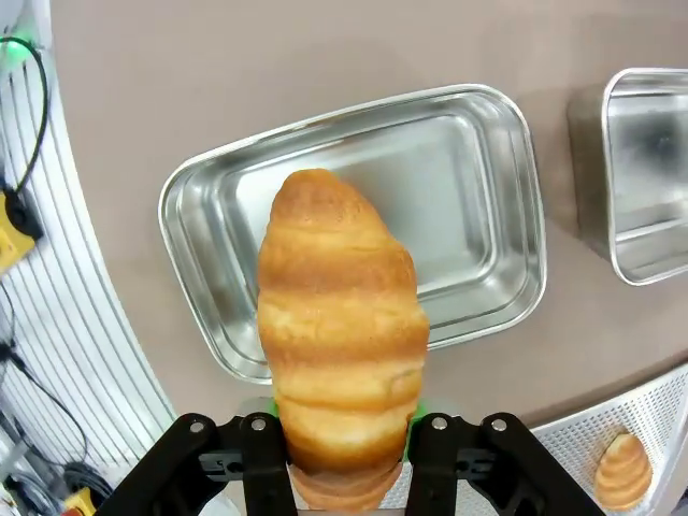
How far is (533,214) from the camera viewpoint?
0.588ft

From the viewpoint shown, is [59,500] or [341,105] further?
[59,500]

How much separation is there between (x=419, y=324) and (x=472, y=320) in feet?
0.343

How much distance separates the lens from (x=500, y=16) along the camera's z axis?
0.190 meters

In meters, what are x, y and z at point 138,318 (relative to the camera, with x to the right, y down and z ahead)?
(-0.155, 0.040, 0.263)

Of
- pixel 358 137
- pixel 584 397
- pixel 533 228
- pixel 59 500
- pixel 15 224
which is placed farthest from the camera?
pixel 59 500

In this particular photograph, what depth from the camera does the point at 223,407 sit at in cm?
28.6

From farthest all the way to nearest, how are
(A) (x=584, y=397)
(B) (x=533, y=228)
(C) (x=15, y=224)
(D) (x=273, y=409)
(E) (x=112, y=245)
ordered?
(C) (x=15, y=224) → (A) (x=584, y=397) → (E) (x=112, y=245) → (B) (x=533, y=228) → (D) (x=273, y=409)

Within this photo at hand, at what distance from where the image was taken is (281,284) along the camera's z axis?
10.2 centimetres

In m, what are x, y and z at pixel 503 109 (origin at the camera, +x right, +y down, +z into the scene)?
(0.075, -0.073, 0.163)

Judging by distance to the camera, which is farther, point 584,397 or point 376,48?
point 584,397

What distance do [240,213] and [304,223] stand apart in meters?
0.136

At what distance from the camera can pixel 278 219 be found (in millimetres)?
106

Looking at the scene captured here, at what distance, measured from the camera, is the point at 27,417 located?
1.653ft

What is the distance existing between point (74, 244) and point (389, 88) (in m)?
0.406

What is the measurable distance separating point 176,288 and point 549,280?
0.260 metres

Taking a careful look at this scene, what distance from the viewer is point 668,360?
10.67 inches

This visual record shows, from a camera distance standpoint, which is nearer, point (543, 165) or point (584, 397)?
point (543, 165)

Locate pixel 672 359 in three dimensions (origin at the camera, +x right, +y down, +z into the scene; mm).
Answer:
(315, 91, 271)

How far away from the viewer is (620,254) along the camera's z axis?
0.209 metres

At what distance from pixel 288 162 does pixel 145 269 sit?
12.7cm

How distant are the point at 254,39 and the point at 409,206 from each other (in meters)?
0.137

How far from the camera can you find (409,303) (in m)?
0.108
